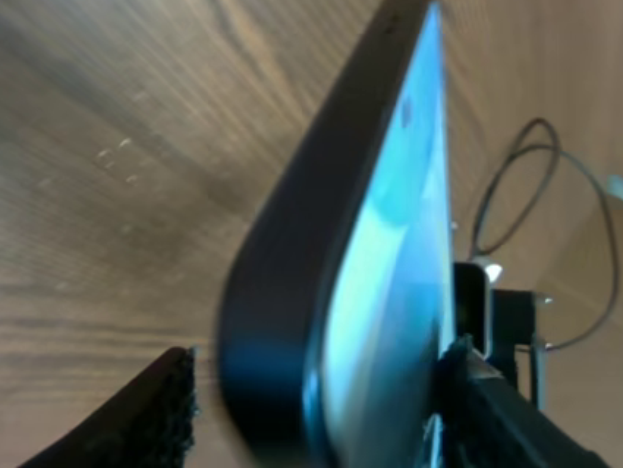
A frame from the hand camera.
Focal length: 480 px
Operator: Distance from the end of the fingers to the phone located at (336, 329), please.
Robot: Approximately 61 millimetres.
